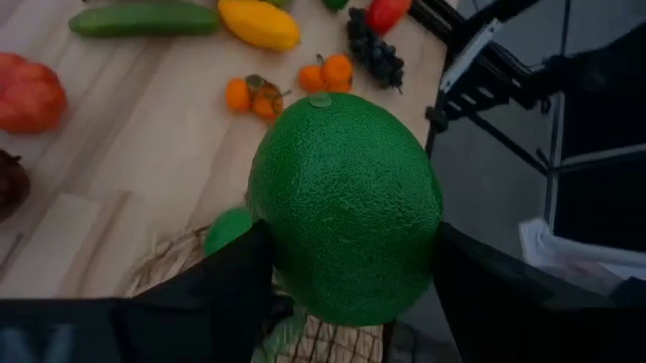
(1) How far does the camera sit from point (20,146) in cm? Number only.
Solution: 34.1
(2) Can you tell how far point (452,231) is from the camera in cm? Number only.
Solution: 9.8
(3) Which one is closer to the lens, point (54,317) or point (370,88), in this image?
Solution: point (54,317)
(4) Measure the straight-line distance from point (54,317) to point (452,231). I need it in cm. Number only.
Solution: 9.2
(5) How much distance separates the camera from point (233,295) in cm? Number only.
Solution: 6.9
(6) How far does point (294,140) lie from the point of view of this shot in cm? Number only.
Solution: 9.3
(7) Estimate depth: point (206,82). I need it in cm. Number only.
Solution: 44.3
